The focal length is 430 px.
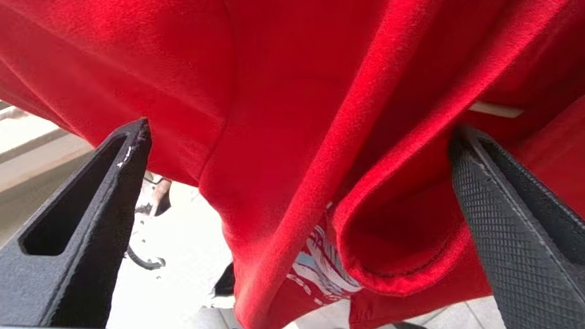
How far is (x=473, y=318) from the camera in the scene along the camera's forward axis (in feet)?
4.236

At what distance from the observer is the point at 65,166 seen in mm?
1227

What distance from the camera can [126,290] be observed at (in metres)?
1.183

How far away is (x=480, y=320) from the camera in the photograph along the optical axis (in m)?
1.293
